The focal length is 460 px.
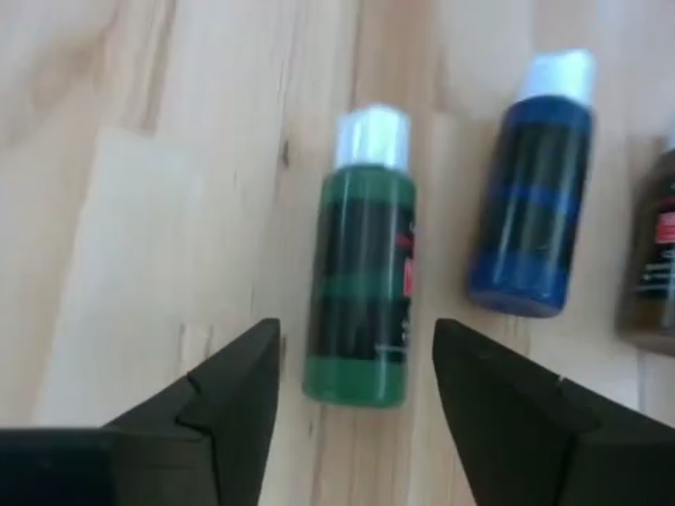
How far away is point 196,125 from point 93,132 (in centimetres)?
4.0

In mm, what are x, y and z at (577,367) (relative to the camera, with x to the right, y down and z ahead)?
(93, 44, 177)

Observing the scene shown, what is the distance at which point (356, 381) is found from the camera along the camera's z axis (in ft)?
0.448

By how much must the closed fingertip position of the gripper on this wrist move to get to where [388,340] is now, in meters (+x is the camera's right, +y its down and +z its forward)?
(0.009, 0.007, 0.031)

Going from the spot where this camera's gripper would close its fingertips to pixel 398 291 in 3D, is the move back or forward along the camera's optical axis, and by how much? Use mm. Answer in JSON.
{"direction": "forward", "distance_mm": 35}

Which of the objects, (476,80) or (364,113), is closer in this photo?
(364,113)

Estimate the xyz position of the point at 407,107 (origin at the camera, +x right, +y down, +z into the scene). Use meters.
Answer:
(0.029, -0.061, 0.194)

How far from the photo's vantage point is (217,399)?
0.211 ft

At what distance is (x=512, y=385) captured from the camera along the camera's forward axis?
7.3cm

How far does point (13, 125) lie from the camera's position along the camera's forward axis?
0.566 ft

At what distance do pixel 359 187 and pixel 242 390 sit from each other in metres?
0.094

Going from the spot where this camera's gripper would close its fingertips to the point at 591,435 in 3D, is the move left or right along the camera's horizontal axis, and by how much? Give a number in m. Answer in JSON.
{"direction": "right", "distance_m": 0.026}

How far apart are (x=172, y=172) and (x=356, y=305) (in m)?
0.092

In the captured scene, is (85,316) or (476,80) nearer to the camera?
(85,316)

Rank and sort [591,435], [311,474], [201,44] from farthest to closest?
[201,44]
[311,474]
[591,435]

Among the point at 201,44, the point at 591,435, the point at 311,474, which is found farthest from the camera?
the point at 201,44

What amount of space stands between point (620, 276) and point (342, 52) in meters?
0.149

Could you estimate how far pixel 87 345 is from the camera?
158mm

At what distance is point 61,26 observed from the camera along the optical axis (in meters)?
0.184

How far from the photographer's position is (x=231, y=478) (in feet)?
0.206

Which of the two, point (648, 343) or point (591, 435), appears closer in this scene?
point (591, 435)

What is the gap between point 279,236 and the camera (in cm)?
17.5

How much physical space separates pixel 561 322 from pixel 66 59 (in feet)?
0.737

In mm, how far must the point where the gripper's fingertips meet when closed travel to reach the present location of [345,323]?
30

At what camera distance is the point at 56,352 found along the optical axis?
0.514 ft

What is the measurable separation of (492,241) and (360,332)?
0.058 meters

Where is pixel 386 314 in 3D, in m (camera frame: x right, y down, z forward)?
(0.015, 0.019, 0.141)
